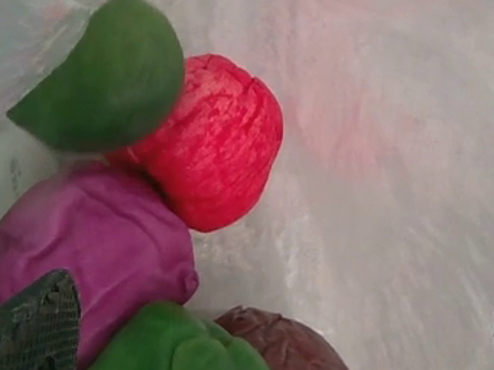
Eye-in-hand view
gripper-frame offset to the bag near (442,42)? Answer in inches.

The gripper should go 4.4 in right, 3.0 in down and 12.2 in forward.

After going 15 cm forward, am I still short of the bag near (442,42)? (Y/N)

Y

